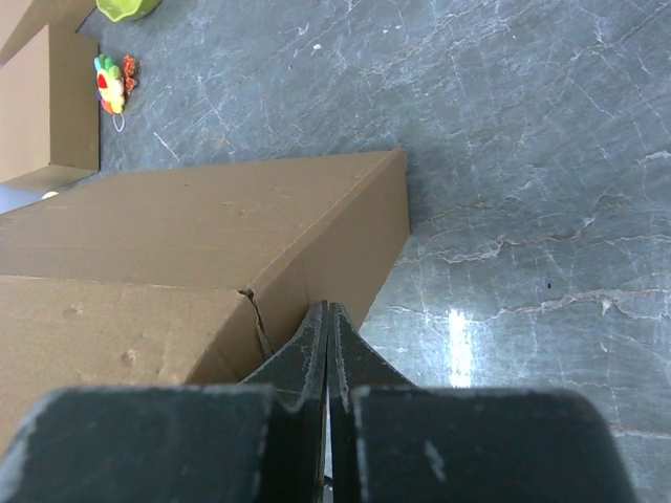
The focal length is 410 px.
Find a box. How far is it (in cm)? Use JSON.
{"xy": [49, 140], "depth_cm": 52.2}
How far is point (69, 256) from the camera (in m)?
0.166
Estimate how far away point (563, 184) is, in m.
0.227
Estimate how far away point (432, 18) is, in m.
0.272
